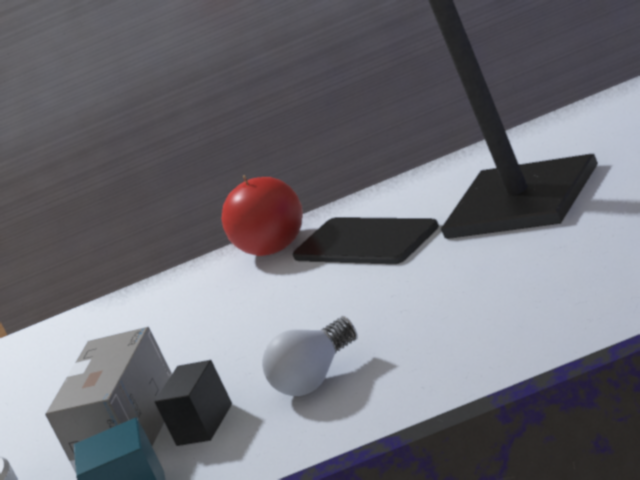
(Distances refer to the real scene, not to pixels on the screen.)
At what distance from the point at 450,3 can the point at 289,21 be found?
1.783 feet

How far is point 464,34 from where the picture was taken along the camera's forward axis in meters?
2.133

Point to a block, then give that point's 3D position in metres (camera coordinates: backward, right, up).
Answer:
(193,403), at (-2.022, -0.110, -0.142)

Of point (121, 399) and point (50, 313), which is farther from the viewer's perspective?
point (50, 313)

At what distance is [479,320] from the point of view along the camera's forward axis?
2039 mm

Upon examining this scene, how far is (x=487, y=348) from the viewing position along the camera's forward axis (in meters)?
1.989

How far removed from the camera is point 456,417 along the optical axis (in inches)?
57.13

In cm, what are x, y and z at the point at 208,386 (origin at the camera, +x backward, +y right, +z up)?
(-205.0, -9.8, -12.9)

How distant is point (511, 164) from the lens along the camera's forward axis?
86.01 inches

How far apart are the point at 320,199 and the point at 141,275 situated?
231 millimetres

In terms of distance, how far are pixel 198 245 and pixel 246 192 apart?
1.460 ft

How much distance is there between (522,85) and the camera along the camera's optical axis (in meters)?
2.695

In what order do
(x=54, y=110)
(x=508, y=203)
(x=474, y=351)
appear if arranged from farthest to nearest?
(x=54, y=110) > (x=508, y=203) > (x=474, y=351)

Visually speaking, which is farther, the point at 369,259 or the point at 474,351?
the point at 369,259

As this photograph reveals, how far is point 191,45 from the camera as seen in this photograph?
2639 mm

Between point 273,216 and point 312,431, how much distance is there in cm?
36.2

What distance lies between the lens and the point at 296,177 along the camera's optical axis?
2715 mm

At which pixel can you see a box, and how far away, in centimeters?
[110,389], 203.3 centimeters

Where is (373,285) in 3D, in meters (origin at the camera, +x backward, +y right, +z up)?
(-2.182, 0.050, -0.043)
